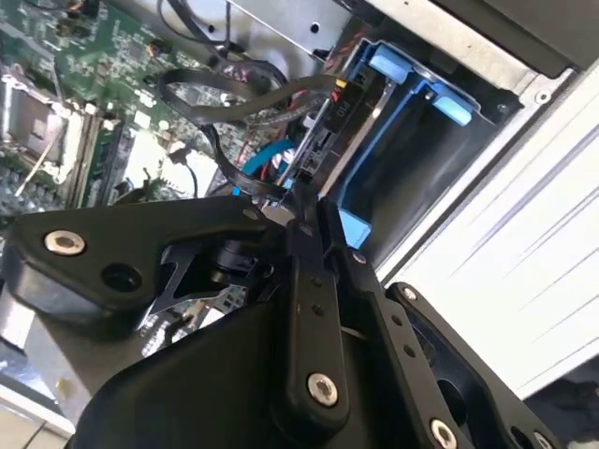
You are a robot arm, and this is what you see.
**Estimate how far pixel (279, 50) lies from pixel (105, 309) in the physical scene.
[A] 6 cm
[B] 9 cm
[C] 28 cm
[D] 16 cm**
[C] 28 cm

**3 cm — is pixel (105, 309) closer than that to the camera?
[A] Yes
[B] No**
[B] No

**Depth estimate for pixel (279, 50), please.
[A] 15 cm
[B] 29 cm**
[B] 29 cm

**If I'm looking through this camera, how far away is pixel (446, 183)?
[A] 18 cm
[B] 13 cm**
[A] 18 cm

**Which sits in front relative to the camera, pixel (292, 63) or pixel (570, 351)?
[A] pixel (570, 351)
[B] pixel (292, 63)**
[B] pixel (292, 63)

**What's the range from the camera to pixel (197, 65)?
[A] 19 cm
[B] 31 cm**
[B] 31 cm

